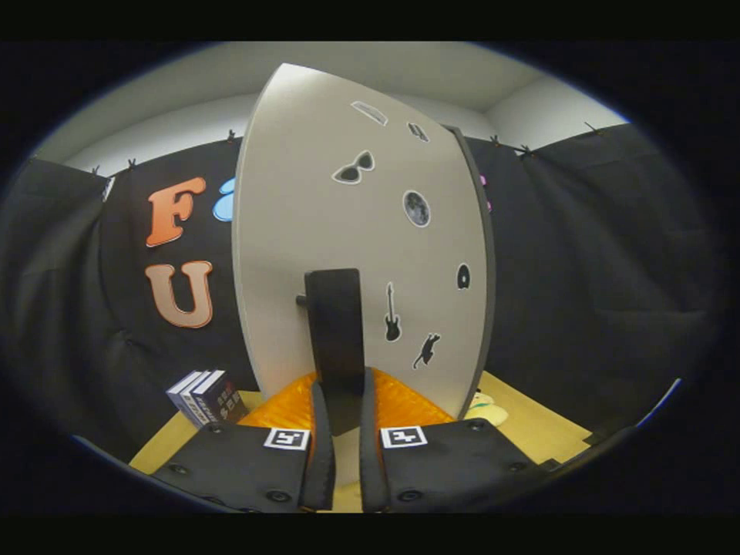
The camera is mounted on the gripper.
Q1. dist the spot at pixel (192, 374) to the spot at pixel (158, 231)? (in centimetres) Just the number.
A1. 68.4

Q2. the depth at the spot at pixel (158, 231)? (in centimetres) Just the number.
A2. 74.3

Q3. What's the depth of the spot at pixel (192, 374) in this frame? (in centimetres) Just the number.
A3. 51.7

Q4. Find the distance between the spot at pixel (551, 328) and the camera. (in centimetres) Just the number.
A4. 100.0

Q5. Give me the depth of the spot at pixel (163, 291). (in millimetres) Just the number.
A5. 734

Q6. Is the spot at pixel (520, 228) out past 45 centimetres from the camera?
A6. Yes

